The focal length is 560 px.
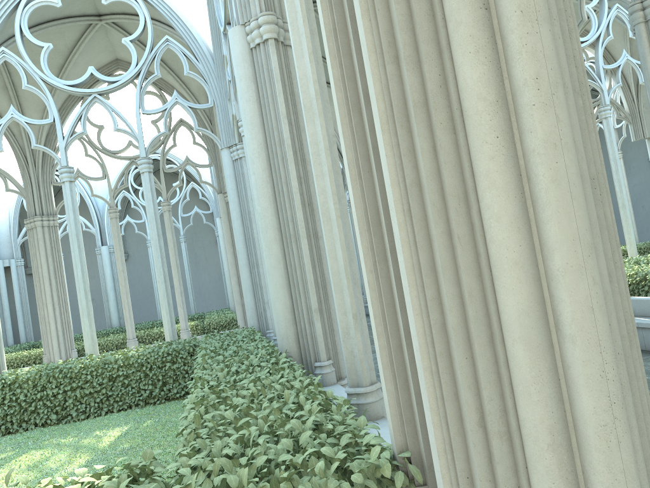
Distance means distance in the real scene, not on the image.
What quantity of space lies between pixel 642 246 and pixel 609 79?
5190 millimetres

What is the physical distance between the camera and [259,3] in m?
5.33

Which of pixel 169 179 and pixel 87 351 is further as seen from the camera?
pixel 169 179

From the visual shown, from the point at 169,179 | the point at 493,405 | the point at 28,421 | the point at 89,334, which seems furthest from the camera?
the point at 169,179

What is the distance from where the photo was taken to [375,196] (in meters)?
2.00

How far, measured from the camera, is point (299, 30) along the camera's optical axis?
3861 mm

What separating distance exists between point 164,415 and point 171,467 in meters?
5.46

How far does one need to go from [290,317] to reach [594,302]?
4038 millimetres

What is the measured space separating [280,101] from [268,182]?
2.47 ft

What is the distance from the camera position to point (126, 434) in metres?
6.74

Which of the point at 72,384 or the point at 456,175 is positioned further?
the point at 72,384

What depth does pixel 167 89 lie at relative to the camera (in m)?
14.5

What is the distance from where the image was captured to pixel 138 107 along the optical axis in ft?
31.8

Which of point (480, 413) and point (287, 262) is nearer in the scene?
point (480, 413)

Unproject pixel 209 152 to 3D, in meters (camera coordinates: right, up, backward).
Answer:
(-3.00, 2.36, -14.59)

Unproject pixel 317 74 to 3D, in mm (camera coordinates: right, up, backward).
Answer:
(-54, 1154, -3825)

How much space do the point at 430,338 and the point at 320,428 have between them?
1.37 metres

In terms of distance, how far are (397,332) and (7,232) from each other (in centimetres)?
2298

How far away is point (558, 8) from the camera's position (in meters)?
1.65

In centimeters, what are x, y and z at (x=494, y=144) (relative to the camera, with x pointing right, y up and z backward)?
(44, 26, -147)

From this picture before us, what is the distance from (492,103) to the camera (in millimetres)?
1468

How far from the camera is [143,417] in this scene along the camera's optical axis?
7677 millimetres

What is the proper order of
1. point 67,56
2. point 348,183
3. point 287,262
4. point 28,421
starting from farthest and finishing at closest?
1. point 67,56
2. point 28,421
3. point 287,262
4. point 348,183
